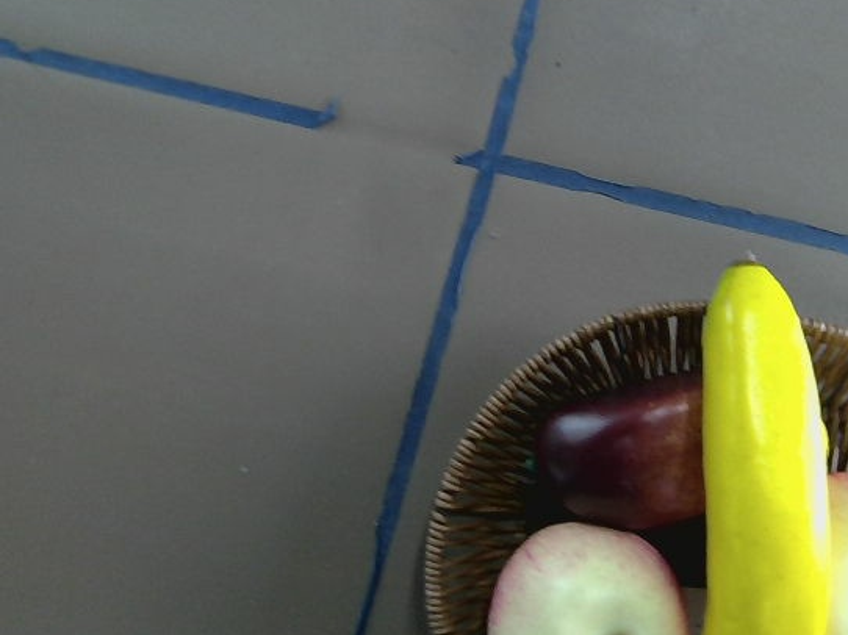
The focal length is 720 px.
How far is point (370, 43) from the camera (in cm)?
37.9
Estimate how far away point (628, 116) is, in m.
0.366
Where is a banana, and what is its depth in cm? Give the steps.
Position in the image: (762, 429)
Edges: (704, 462), (824, 464)
Size in pixels = √((824 − 704)² + (464 − 462)²) = 120 px
Actual size ≈ 4.1 cm
Depth = focal length × actual size / size in pixels = 720 × 4.1 / 120 = 24.6 cm
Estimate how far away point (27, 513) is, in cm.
37.0
